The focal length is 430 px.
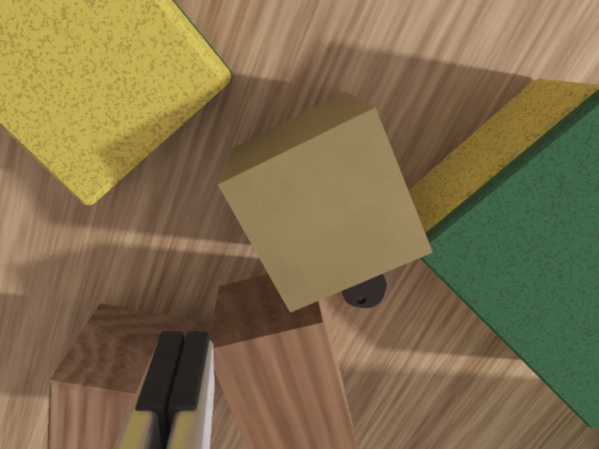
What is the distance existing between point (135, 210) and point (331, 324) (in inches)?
3.98

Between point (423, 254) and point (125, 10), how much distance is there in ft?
0.372

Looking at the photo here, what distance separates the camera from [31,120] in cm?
12.9

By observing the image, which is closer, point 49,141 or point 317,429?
point 49,141

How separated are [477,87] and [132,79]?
122 mm

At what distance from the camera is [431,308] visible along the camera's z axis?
200 millimetres

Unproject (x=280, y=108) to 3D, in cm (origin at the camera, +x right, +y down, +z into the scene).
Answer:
(-0.7, -4.3, 16.1)

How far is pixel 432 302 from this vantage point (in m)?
0.198

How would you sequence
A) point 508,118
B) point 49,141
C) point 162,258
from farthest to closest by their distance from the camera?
1. point 162,258
2. point 508,118
3. point 49,141

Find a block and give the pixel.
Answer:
(279, 369)

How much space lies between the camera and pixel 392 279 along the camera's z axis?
19.2 cm

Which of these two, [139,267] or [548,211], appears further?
[139,267]

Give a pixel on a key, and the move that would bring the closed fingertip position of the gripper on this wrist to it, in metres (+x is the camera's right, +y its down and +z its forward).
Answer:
[367, 291], offset (0.060, -0.008, 0.076)

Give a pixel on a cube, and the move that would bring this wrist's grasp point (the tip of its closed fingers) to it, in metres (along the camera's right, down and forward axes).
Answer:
(324, 201), offset (0.037, -0.044, 0.012)

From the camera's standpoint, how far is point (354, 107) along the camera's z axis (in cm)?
12.9

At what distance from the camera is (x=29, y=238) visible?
0.173m

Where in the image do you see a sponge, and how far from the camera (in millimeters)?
(72, 75), 125 millimeters

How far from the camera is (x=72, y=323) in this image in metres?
0.190

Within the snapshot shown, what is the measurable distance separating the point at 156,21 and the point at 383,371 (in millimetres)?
178

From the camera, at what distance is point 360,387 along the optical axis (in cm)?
21.5

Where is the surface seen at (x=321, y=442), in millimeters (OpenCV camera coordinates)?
(8, 85, 167)
